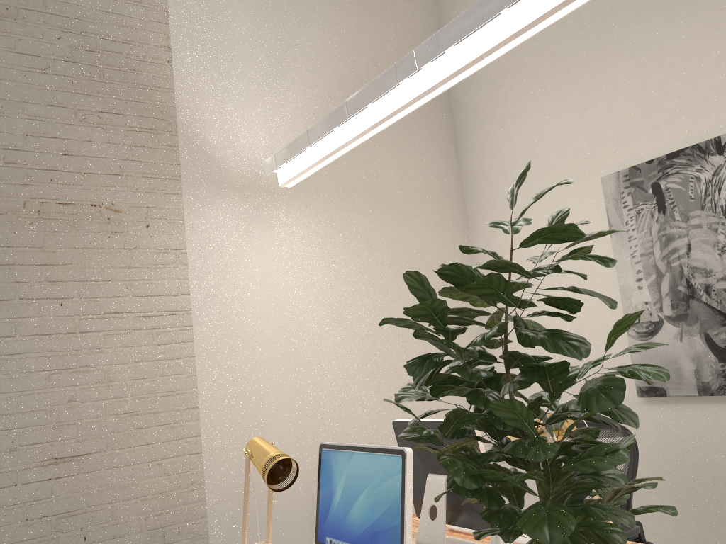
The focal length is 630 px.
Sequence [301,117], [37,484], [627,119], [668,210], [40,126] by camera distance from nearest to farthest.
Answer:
[37,484]
[40,126]
[668,210]
[627,119]
[301,117]

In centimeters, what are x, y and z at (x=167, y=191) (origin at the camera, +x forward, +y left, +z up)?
(314, 98, 45)

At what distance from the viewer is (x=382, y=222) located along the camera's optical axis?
3885 millimetres

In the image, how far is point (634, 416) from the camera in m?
1.06

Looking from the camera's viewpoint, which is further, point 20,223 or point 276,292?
point 276,292

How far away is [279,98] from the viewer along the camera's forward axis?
3615 millimetres

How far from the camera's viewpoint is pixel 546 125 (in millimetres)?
3746

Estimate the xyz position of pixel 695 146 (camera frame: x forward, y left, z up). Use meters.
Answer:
(2.98, -1.58, 0.64)

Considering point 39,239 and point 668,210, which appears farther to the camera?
point 668,210

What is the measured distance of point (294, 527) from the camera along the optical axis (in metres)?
3.21

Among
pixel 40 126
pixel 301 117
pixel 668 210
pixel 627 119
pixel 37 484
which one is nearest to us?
pixel 37 484

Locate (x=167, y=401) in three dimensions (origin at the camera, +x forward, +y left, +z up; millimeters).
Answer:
(2963, 921, -564)

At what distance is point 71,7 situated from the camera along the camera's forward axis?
9.94 ft

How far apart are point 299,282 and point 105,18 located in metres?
1.64

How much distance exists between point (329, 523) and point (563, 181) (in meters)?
1.39

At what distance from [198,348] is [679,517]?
8.30 feet

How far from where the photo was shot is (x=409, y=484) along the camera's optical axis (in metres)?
1.73

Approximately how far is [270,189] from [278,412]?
1212 mm

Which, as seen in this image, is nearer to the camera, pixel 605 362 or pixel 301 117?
pixel 605 362

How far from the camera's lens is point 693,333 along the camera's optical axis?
3008mm

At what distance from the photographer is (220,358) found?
315 cm

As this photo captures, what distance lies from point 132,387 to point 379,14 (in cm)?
286

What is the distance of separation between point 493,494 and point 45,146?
8.68 ft
